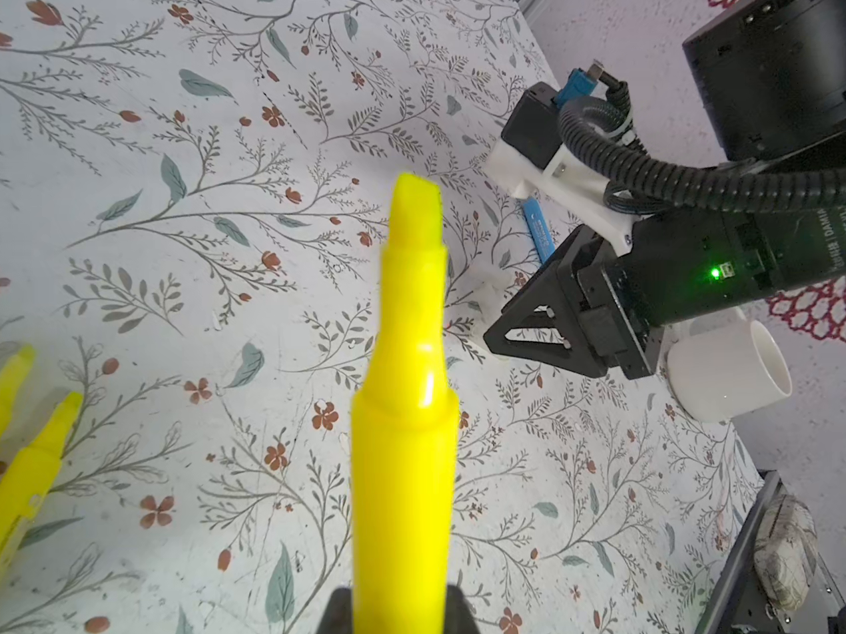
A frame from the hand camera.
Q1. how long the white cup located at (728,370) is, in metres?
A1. 0.130

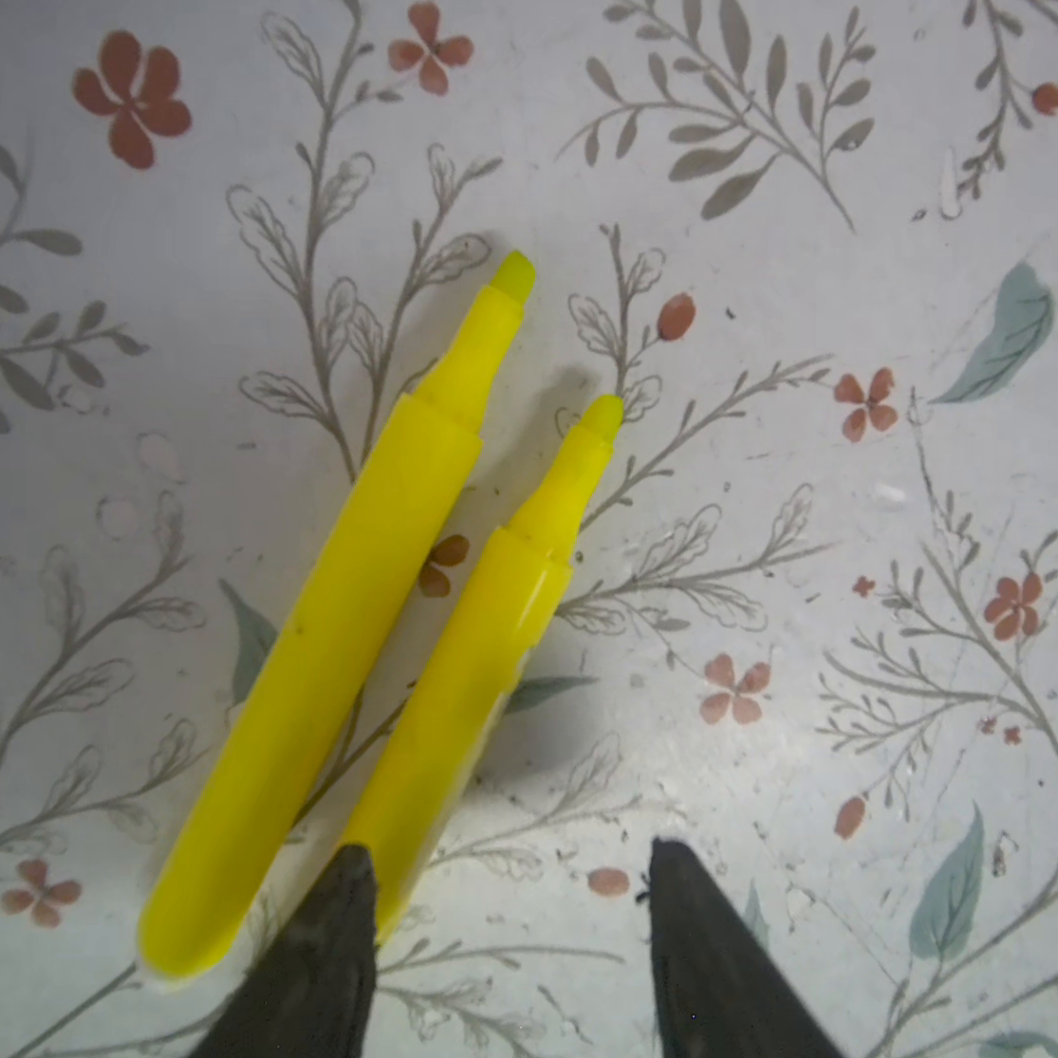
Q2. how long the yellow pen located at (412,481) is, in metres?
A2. 0.118

